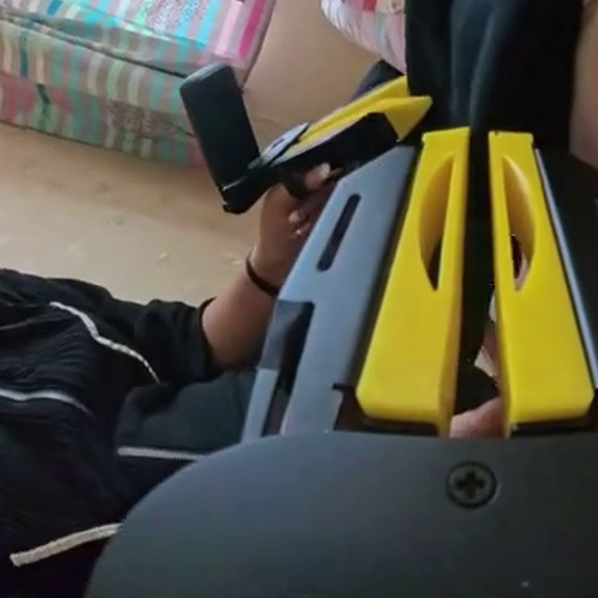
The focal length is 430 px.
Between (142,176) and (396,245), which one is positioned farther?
(142,176)

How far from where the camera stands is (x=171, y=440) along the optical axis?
0.383 metres

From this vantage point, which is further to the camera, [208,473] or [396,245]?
[396,245]

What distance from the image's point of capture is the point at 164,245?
1.253 metres

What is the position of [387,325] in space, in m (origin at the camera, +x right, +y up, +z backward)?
(0.015, -0.005, -0.075)

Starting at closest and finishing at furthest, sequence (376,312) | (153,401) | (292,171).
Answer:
1. (376,312)
2. (292,171)
3. (153,401)

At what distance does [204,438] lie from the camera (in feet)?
1.293

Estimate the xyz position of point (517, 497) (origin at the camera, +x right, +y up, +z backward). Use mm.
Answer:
(24, -26, -48)

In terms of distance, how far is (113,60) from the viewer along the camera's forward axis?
4.063ft

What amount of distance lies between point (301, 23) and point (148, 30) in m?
0.534

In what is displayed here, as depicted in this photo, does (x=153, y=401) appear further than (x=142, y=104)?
No

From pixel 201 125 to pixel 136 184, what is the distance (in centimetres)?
131.5

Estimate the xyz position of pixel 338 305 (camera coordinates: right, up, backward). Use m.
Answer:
(0.007, -0.001, -0.080)

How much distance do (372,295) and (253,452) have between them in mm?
34

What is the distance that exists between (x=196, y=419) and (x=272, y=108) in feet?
4.414

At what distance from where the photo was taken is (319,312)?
0.265 ft

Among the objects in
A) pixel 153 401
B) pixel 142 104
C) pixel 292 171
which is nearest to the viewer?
pixel 292 171

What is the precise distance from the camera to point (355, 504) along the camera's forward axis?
0.179 feet

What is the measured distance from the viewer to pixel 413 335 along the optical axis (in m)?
0.073

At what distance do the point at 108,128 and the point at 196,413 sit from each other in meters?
1.483

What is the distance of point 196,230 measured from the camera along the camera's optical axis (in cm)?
134.9

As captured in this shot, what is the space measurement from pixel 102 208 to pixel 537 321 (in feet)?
4.719

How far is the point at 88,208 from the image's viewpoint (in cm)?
130.3
